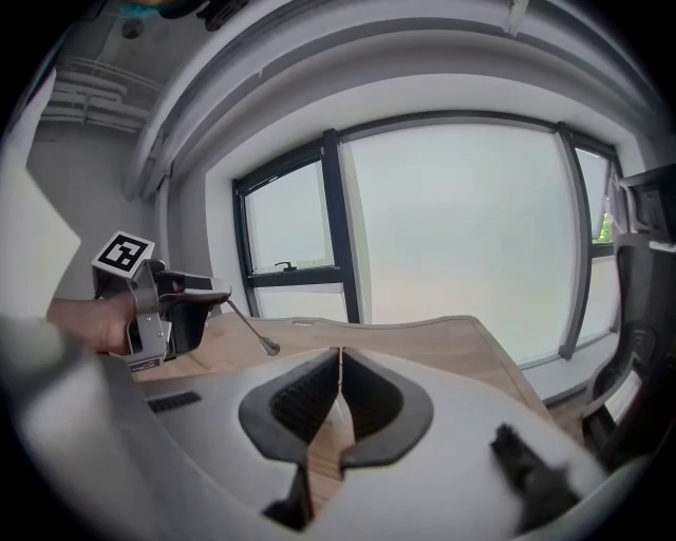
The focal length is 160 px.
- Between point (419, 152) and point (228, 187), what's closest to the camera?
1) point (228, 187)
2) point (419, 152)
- 2
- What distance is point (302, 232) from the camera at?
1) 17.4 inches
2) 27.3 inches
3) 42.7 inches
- 3
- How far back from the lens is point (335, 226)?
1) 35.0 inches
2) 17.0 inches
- 1
